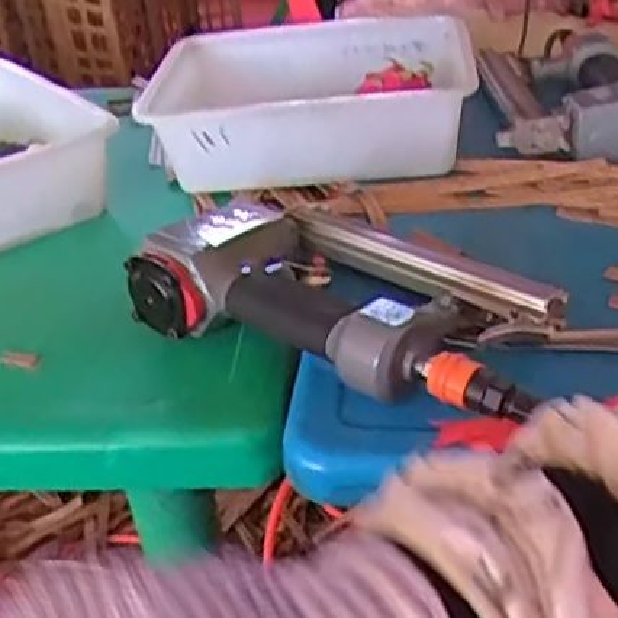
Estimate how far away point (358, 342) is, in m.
0.512
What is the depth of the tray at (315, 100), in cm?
76.6
